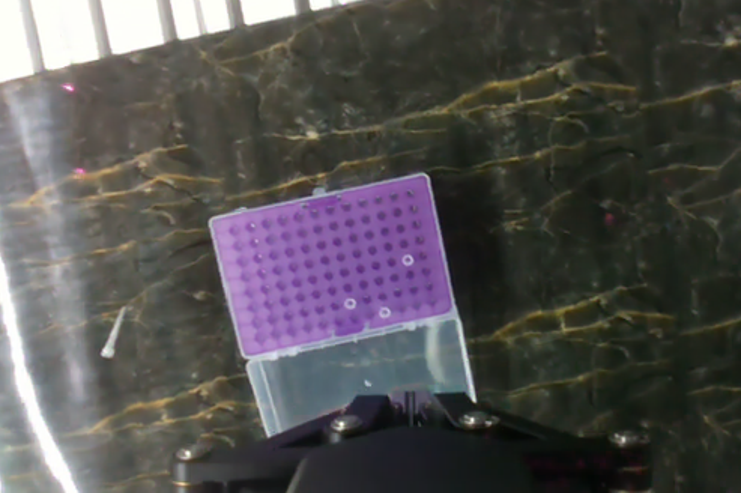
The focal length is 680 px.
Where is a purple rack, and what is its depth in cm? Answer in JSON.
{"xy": [331, 257], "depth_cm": 37.6}
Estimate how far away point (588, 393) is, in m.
0.439
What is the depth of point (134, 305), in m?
0.420
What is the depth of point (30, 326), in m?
0.419
